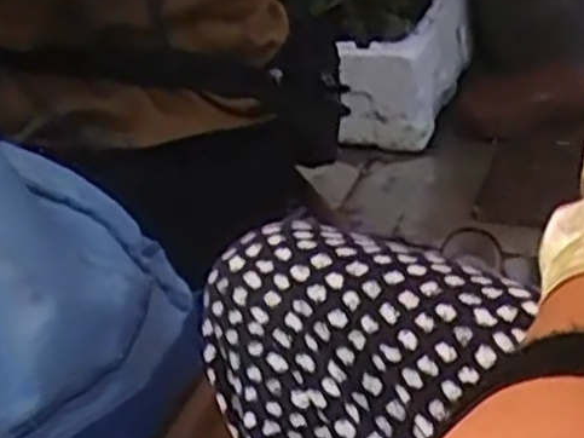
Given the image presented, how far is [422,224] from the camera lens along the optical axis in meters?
1.361

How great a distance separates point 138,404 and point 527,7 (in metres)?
1.167

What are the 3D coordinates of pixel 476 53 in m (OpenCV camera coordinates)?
(0.325, -0.290, 1.644)

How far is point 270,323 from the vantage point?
0.518 m

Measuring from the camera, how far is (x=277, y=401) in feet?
1.697

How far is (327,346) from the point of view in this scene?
19.87 inches

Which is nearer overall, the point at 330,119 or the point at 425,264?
the point at 425,264

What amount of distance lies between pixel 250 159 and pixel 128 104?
138 millimetres

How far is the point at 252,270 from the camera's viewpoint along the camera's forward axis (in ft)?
1.774

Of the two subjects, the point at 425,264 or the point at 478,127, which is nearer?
the point at 425,264

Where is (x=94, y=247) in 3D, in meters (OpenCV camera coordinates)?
(-0.146, 0.021, 0.688)

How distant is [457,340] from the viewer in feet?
1.575

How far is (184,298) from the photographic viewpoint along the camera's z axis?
2.442ft

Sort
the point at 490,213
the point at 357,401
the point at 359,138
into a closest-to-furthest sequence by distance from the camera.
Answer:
the point at 357,401
the point at 490,213
the point at 359,138

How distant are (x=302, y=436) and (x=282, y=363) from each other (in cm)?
4.1

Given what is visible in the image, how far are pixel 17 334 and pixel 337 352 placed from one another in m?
0.252

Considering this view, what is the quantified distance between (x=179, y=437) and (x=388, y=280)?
516 millimetres

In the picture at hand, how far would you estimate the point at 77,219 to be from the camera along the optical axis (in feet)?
2.292

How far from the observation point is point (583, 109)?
159.0 centimetres

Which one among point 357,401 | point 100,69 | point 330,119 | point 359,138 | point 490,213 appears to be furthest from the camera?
point 359,138

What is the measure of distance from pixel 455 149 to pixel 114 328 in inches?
37.59

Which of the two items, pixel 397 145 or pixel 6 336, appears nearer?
pixel 6 336

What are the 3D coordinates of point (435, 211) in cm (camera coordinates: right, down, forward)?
(21.4, -1.2, 139.1)
